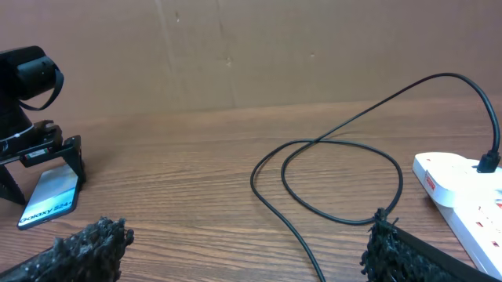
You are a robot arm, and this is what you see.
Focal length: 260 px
I need to center on the strip at [463, 188]. Shift left or right?
right

What distance along the pointing axis separates the jaws from the strip at [463, 188] (mm)? A rough figure will do. Just the number.
144

